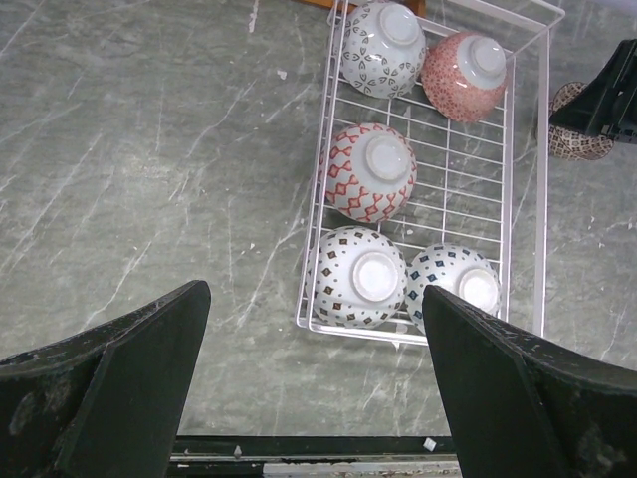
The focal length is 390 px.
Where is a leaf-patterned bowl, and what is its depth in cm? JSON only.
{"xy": [383, 42], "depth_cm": 42.4}
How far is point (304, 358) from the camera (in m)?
0.45
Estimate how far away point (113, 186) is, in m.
0.42
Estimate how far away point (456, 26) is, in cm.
57.6
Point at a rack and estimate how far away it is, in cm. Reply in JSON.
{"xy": [461, 199], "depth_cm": 53.9}
